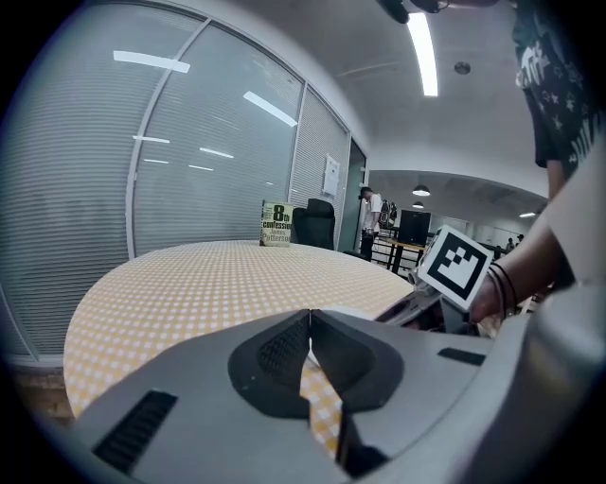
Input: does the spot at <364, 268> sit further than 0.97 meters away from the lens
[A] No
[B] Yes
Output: [A] No
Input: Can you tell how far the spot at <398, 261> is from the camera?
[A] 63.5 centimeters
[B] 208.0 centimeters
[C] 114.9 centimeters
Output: [B] 208.0 centimeters
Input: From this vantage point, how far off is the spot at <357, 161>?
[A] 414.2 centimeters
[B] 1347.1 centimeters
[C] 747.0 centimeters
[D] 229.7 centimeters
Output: [D] 229.7 centimeters
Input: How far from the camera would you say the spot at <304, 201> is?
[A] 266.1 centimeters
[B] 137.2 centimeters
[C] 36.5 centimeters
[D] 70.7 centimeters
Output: [B] 137.2 centimeters
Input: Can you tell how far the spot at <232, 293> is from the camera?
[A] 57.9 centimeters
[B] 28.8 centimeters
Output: [B] 28.8 centimeters
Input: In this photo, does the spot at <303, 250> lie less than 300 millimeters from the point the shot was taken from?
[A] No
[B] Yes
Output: [A] No
